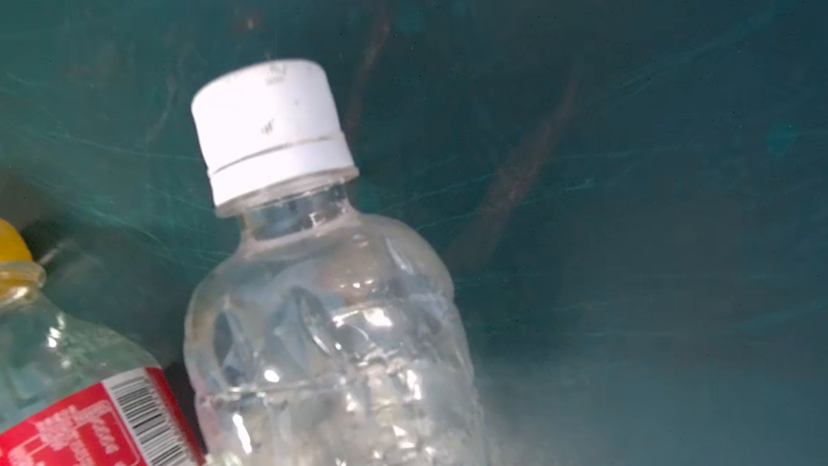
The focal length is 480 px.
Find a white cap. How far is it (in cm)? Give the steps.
Pixel: (265, 115)
Endpoints: (200, 150), (337, 112)
Apparent size = √((337 − 200)² + (150 − 112)²) = 142 px
Actual size ≈ 2.9 cm
Distance from the camera = focal length × actual size ÷ apparent size = 480 × 2.9 ÷ 142 = 9.8 cm
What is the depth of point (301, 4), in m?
0.130
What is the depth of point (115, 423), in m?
0.120
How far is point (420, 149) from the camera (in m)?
0.132
